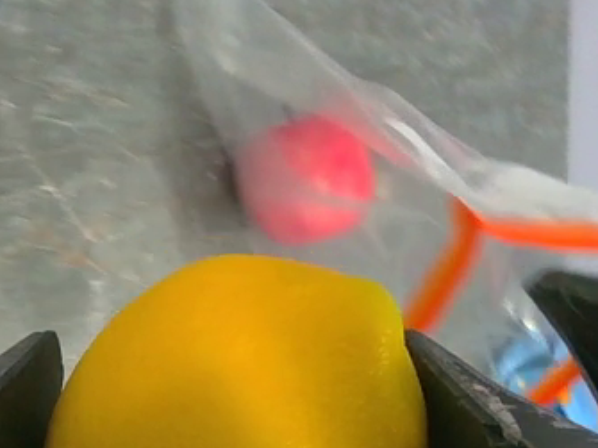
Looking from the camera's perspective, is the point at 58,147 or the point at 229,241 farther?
the point at 229,241

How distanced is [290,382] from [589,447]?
0.040 meters

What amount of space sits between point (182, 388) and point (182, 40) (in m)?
0.332

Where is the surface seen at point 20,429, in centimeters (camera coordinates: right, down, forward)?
(-4.7, 3.4, 11.1)

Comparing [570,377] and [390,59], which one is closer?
[570,377]

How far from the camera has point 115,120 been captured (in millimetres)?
368

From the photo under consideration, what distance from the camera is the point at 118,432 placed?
3.91 inches

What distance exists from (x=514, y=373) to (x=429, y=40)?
1.089ft

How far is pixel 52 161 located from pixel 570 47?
2.177 ft

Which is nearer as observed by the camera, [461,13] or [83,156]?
[83,156]

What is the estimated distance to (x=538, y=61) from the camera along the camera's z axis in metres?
0.756

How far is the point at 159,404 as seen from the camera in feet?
0.326

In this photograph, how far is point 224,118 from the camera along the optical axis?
0.427 metres

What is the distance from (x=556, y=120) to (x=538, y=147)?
56mm

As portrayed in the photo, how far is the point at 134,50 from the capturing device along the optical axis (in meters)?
0.377

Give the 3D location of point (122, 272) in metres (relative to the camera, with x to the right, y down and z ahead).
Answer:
(-0.097, 0.026, 0.373)

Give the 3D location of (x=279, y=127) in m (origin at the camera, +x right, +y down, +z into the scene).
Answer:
(-0.013, -0.060, 0.439)

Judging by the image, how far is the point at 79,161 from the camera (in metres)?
0.352

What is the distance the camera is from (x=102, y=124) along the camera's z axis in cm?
36.2

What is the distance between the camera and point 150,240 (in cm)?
38.6

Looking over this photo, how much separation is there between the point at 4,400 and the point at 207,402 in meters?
0.033

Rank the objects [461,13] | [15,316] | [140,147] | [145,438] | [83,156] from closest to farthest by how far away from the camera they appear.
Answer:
[145,438] → [15,316] → [83,156] → [140,147] → [461,13]

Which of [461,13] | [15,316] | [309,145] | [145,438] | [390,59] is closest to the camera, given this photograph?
[145,438]
